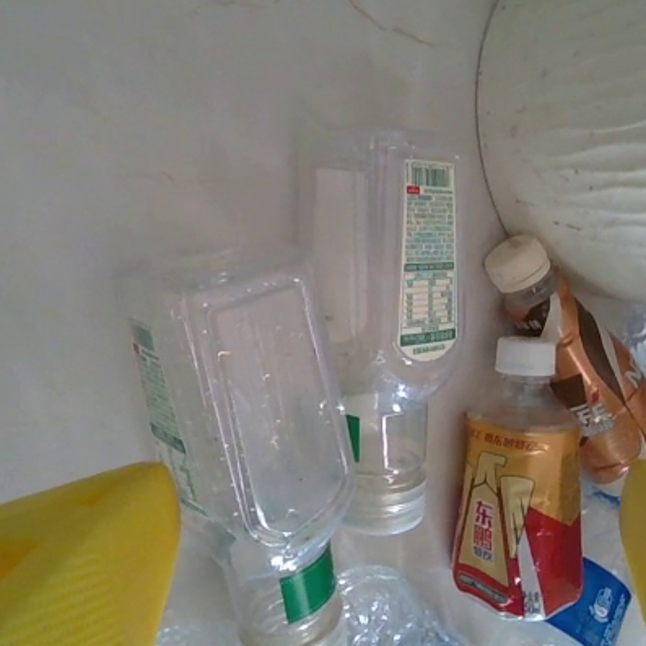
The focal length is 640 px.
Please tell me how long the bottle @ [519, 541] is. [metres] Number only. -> 0.133
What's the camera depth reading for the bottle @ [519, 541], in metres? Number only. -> 0.303
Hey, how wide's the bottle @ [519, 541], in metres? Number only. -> 0.056
